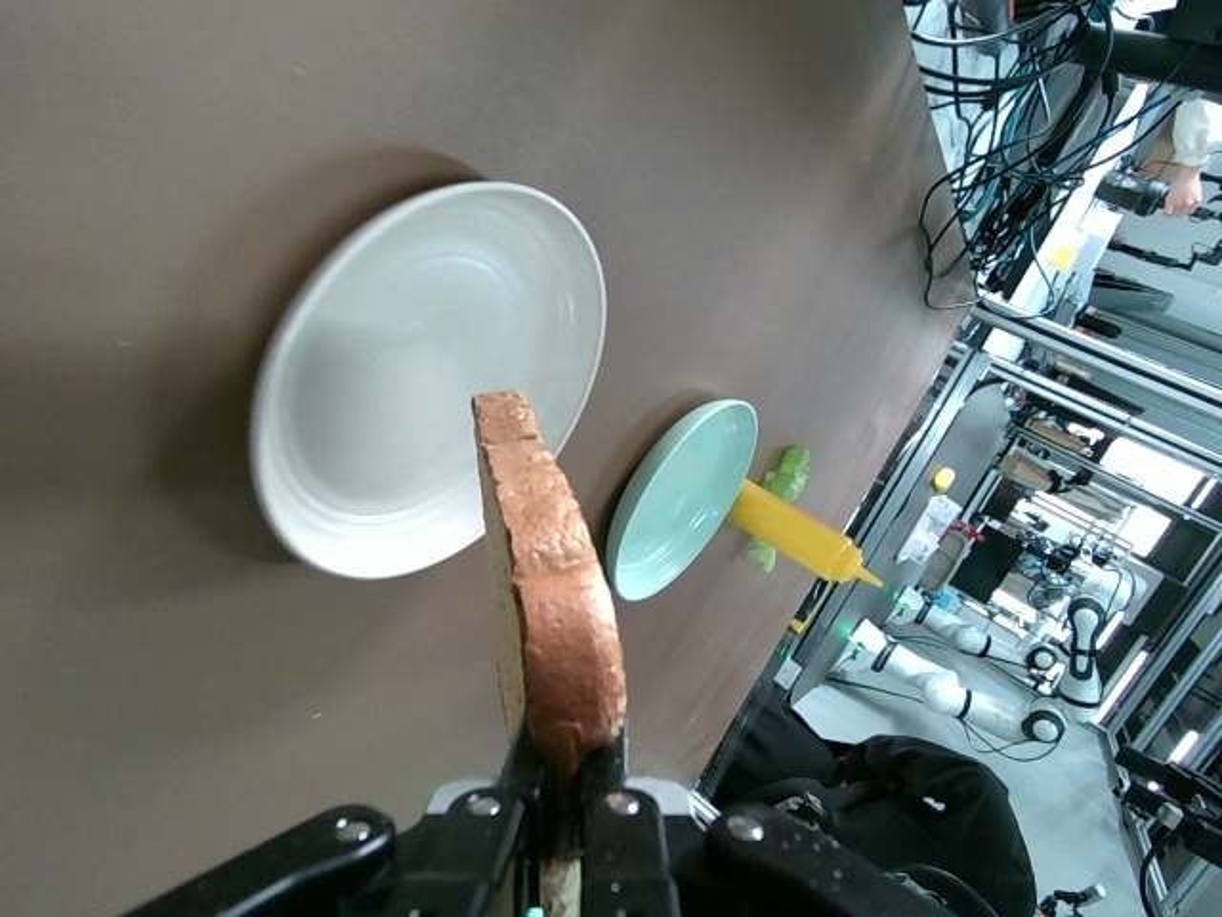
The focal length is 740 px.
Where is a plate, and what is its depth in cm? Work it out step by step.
Position in the image: (468, 291)
Opposite edges: (277, 533), (572, 216)
Span in the image = √((572 - 277)² + (533 - 216)²) = 433 px
Actual span ≈ 19.2 cm
Depth = focal length × actual span / span in the image = 740 × 19.2 / 433 = 32.8 cm
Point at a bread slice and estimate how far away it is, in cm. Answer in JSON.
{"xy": [562, 654], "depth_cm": 13.1}
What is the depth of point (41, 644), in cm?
27.2
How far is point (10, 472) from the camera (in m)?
0.235
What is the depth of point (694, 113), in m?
0.419
